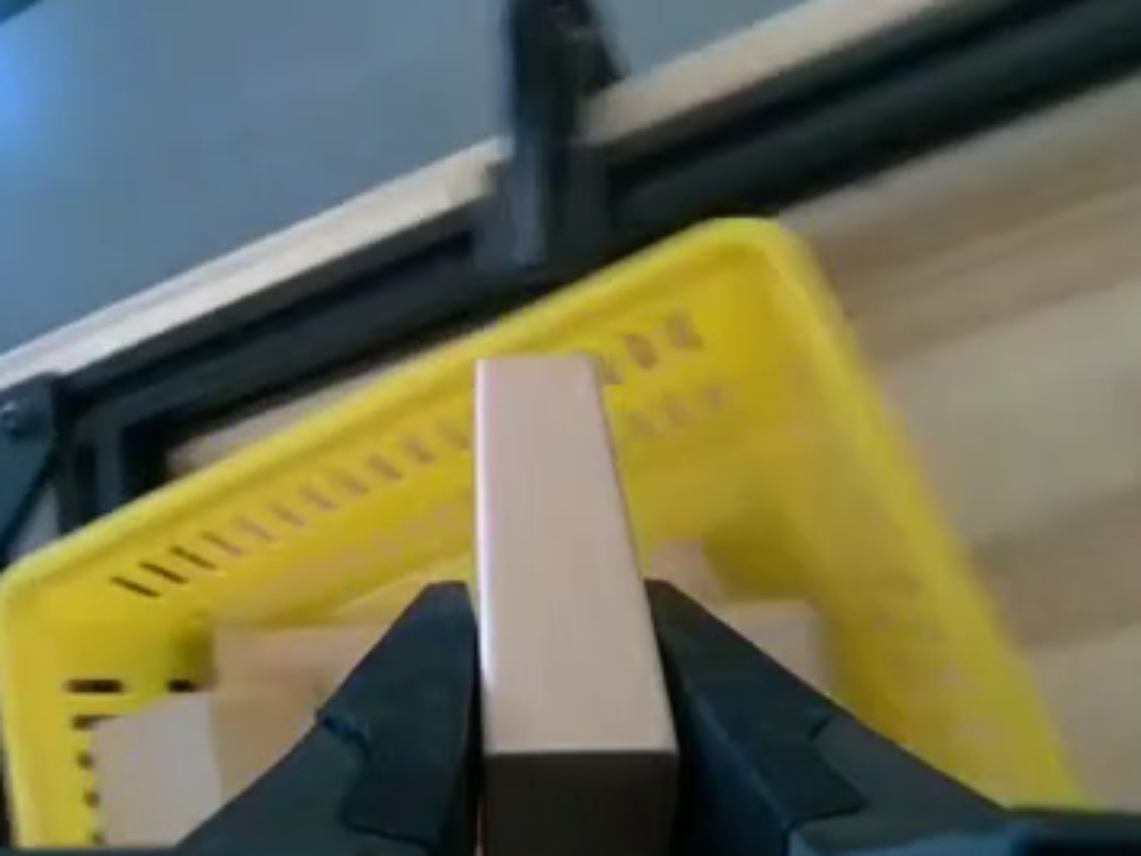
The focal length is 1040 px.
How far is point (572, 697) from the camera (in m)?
0.08
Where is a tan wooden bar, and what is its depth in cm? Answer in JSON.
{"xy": [556, 642], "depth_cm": 8.6}
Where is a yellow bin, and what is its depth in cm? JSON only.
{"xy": [879, 498], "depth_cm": 13.9}
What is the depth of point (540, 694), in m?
0.08
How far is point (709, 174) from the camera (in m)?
0.20
